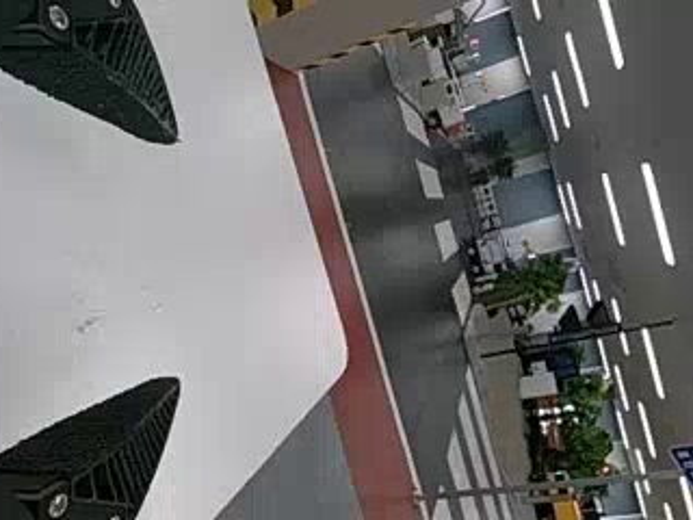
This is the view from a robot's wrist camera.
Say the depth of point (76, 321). 24.5 centimeters.
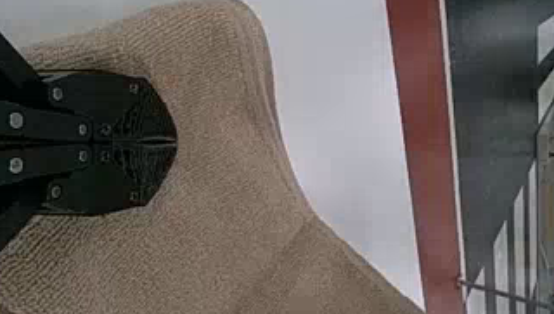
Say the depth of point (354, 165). 32.9 centimeters.
